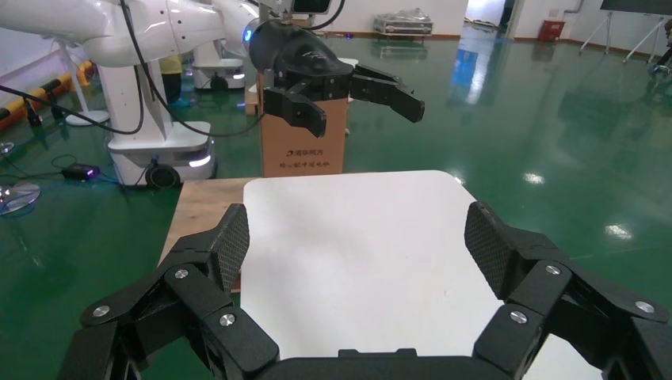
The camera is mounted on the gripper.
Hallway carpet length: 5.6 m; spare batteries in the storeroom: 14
Q: Of the point at (205, 34) and the cardboard carton seen at (305, 146), which has the smaller depth? Answer in a sentence.
A: Comparing the point at (205, 34) with the cardboard carton seen at (305, 146), the nearer to the camera is the point at (205, 34).
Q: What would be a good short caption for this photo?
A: Robot grippers around an empty white table
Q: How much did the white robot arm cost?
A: The photo doesn't show what the robot arm cost, so I can't tell.
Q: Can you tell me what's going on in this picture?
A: An open black gripper faces a white tabletop in a room with a shiny green floor, with a white robot arm and a cardboard box beyond it.
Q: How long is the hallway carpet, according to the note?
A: The note says the hallway carpet is 5.6 m long.
